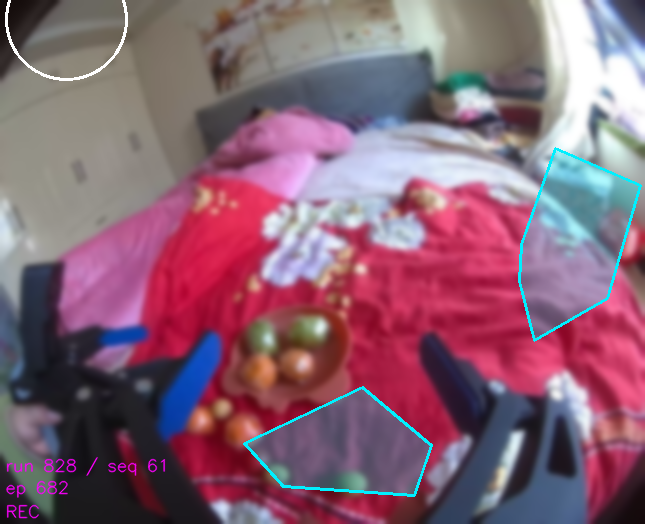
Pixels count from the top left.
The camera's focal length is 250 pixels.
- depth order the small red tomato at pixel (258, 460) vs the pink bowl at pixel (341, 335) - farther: pink bowl
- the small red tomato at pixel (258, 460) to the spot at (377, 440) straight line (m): 0.116
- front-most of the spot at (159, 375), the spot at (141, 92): spot at (159, 375)
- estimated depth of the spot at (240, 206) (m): 0.523
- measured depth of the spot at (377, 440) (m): 0.178
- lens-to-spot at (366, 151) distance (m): 1.029
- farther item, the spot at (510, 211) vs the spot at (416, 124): spot at (416, 124)
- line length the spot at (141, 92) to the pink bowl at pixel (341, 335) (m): 3.250
